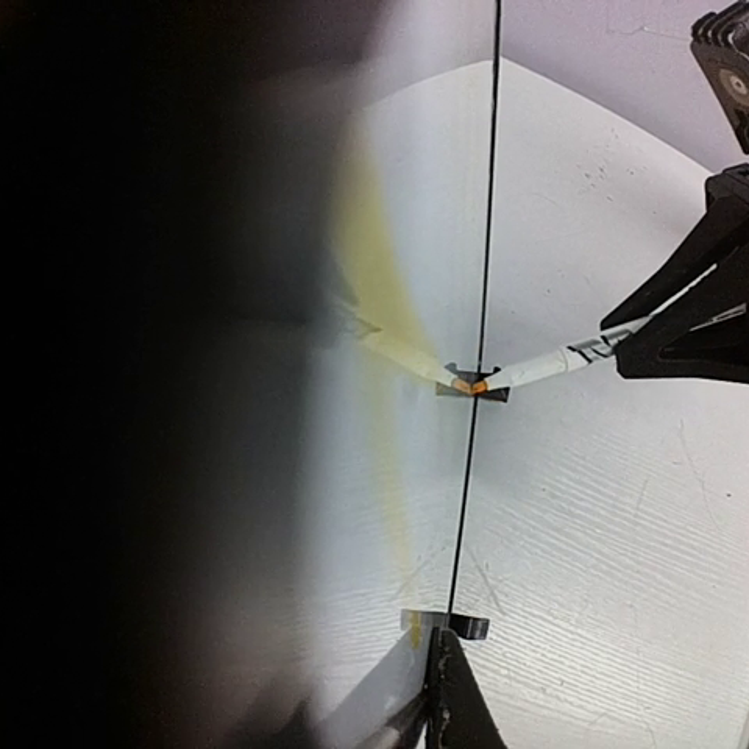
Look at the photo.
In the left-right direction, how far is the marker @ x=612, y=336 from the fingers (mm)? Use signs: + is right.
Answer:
70
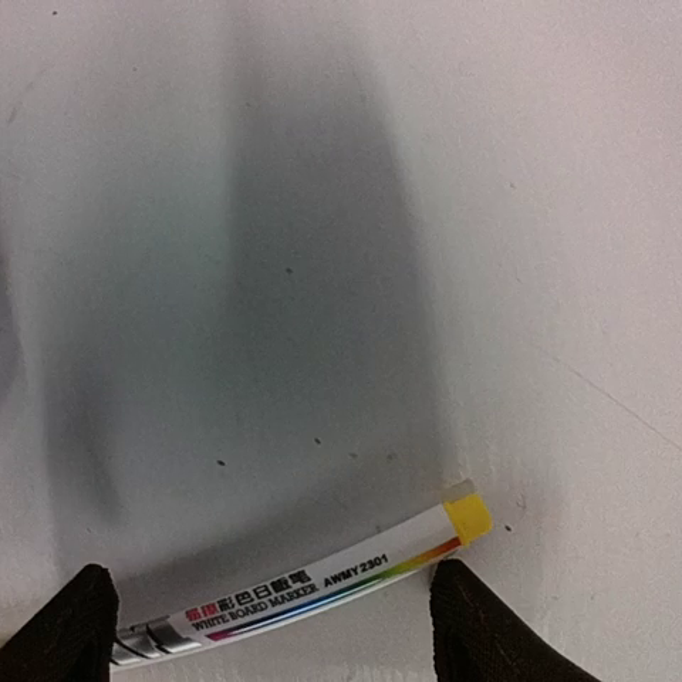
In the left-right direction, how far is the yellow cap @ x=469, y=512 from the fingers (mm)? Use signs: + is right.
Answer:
41
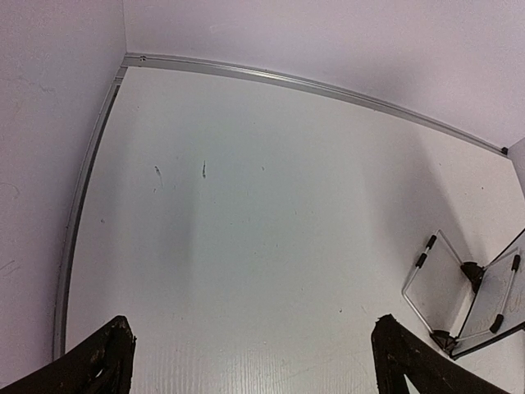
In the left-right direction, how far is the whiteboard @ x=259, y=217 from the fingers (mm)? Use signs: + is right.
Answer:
4
